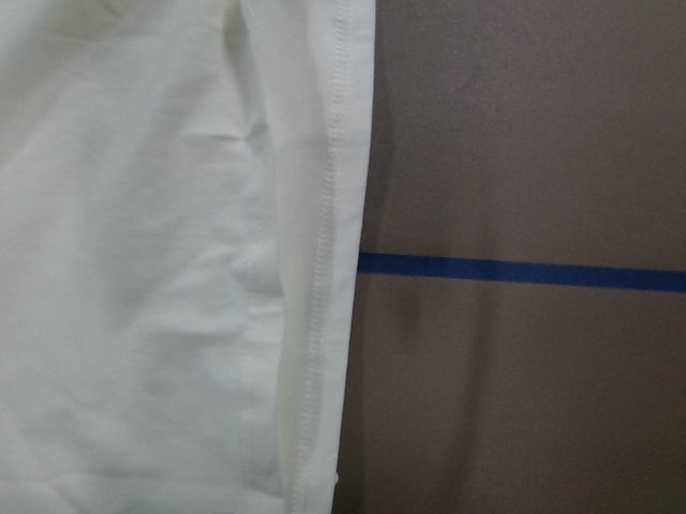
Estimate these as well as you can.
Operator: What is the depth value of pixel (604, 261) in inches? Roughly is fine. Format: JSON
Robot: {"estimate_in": 9}
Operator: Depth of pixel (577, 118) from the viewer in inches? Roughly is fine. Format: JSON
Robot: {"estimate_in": 9}
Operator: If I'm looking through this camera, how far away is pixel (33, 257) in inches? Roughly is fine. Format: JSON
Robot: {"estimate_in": 9}
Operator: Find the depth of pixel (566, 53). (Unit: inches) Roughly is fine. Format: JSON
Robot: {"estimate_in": 9}
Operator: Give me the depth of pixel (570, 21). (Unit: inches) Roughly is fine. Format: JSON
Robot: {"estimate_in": 9}
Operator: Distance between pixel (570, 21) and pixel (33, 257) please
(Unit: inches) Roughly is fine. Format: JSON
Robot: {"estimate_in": 11}
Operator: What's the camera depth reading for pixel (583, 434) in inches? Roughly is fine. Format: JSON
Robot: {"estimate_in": 9}
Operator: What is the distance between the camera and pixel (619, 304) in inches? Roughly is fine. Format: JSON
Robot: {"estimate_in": 9}
